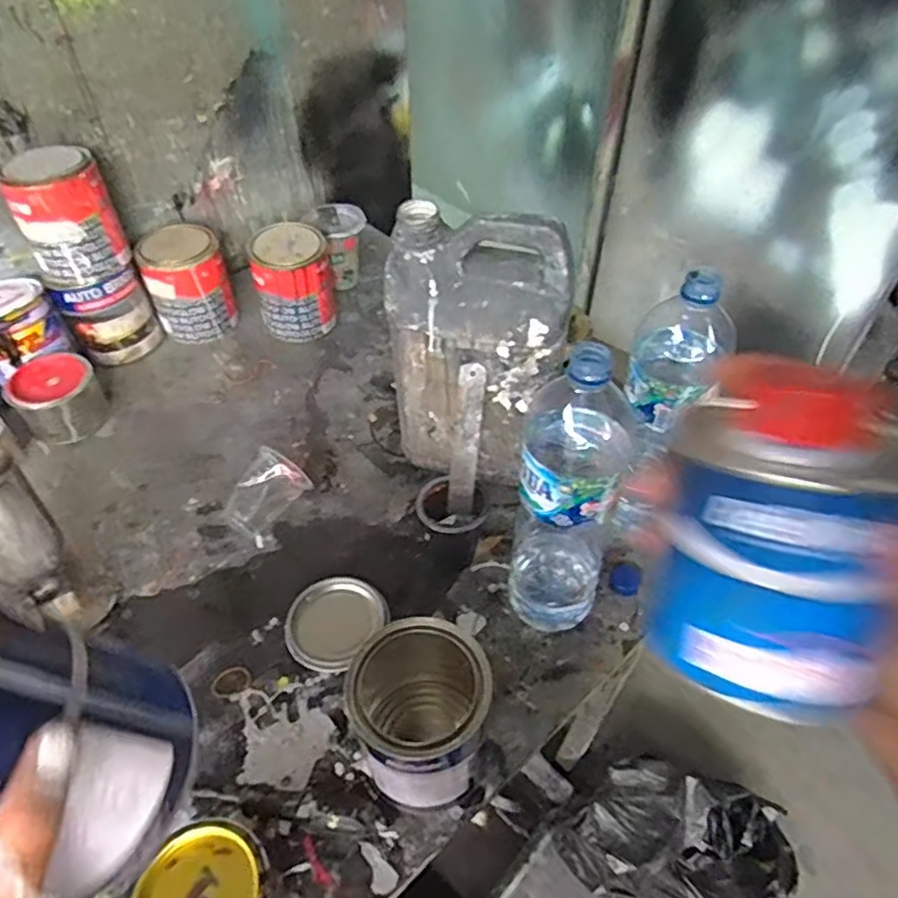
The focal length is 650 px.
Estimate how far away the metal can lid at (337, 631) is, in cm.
67.2
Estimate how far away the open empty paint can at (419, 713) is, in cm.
54.0
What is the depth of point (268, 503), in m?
0.71
